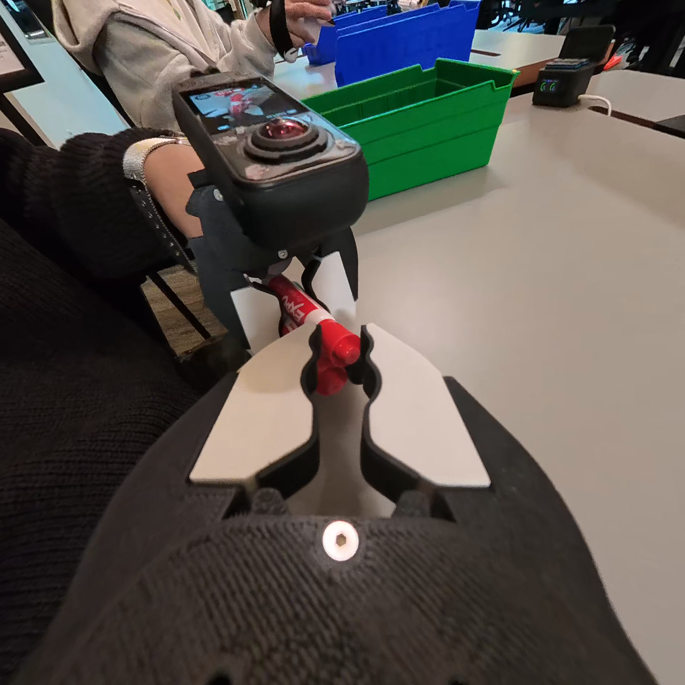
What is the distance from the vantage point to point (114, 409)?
0.21 m

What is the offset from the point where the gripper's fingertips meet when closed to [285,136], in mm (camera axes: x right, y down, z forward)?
(-17, -56, -59)

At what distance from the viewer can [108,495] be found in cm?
17.7

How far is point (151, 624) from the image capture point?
0.04 meters

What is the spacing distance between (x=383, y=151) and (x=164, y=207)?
0.29 meters

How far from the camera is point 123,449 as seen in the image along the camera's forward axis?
0.19 m

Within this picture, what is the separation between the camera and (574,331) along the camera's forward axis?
0.23m

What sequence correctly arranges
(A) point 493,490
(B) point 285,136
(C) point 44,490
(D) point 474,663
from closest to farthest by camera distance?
(D) point 474,663 < (A) point 493,490 < (B) point 285,136 < (C) point 44,490

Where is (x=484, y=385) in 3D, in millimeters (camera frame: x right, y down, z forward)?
(105, 32, 214)

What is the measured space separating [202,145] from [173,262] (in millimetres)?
206

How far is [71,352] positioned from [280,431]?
25.1cm

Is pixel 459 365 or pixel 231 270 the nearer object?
pixel 231 270

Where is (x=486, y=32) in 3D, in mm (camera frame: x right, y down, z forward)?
(451, -972, 900)

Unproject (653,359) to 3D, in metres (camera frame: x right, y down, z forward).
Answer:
(0.219, 0.012, 0.203)

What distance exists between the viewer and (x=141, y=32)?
0.62 m

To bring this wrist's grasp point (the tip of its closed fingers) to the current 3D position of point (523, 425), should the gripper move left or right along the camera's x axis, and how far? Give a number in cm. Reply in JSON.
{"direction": "right", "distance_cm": 12.1}

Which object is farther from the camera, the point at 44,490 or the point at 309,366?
the point at 44,490

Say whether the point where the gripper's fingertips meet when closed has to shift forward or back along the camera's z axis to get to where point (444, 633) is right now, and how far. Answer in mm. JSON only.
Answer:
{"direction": "back", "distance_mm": 105}

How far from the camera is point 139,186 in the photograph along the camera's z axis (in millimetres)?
199

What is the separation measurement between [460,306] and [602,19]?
2.64m

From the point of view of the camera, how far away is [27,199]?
234 mm

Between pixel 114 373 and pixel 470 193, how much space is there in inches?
17.81

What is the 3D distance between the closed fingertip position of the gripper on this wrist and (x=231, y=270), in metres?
0.07

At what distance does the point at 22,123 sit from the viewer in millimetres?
607

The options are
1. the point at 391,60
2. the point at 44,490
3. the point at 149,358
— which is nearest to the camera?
the point at 44,490

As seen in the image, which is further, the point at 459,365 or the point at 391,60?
the point at 391,60

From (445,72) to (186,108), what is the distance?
1.784ft
